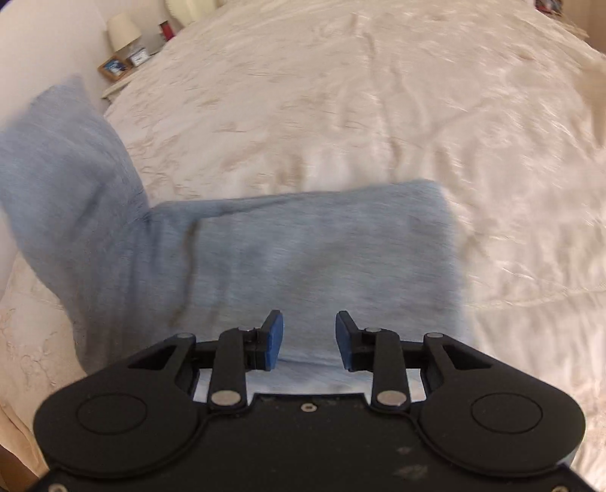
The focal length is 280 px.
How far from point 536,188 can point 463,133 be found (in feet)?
0.37

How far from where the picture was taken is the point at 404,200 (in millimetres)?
264

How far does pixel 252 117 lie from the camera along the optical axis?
392 mm

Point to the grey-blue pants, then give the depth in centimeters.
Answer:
[303, 257], 26.2 centimeters

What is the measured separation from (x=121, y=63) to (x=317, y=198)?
1.85 meters

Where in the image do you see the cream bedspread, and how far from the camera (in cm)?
(378,113), 33.4 cm

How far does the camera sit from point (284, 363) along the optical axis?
221 mm

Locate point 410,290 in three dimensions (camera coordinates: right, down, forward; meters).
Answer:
(0.084, 0.031, 0.225)

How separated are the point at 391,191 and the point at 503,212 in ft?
0.40

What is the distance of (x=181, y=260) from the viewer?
11.53 inches

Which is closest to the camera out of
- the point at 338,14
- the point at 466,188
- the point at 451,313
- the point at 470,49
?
the point at 451,313

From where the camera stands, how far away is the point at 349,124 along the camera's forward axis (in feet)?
1.10

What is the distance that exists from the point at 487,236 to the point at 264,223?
223 mm

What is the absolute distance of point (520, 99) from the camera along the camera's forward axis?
300mm

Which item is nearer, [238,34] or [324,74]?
[324,74]

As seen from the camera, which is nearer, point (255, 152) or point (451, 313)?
point (451, 313)

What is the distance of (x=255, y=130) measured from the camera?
0.37m

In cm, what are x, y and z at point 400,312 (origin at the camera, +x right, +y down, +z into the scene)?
(7.4, 4.8, 21.9)

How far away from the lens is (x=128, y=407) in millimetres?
46
